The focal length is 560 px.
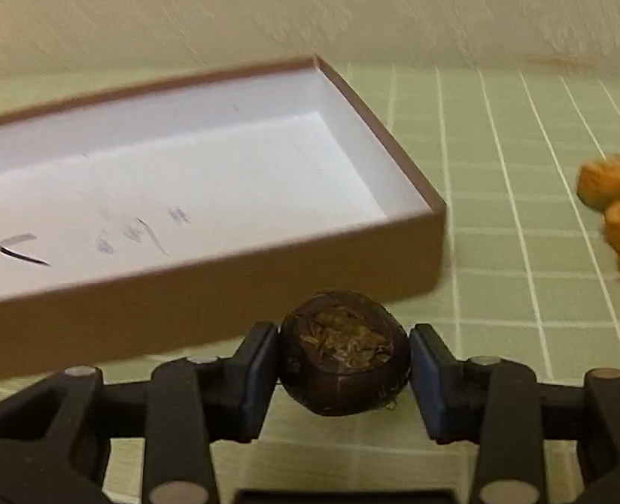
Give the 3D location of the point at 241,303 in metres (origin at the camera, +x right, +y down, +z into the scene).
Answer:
(-0.028, 0.021, 0.229)

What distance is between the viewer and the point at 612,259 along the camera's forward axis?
0.26 m

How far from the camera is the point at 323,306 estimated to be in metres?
0.15

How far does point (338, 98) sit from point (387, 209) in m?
0.10

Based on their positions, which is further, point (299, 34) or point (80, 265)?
point (299, 34)

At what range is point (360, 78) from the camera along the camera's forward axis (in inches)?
18.25

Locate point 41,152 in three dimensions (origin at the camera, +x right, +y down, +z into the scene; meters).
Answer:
(-0.197, -0.069, 0.373)

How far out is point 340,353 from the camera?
14.3 cm

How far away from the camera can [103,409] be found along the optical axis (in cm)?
9.6

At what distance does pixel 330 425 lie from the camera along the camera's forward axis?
203mm

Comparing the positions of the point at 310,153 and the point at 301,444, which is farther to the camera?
the point at 310,153

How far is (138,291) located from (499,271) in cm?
16.8

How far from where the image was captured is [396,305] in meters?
0.25

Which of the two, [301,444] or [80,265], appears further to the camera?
[80,265]

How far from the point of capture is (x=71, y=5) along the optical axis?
1.679ft

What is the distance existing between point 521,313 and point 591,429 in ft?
0.54

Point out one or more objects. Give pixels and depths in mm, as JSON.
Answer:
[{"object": "box", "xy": [135, 318], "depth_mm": 220}, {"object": "dark brown fruit", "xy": [345, 365], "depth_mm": 142}]

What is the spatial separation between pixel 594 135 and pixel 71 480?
40.3cm
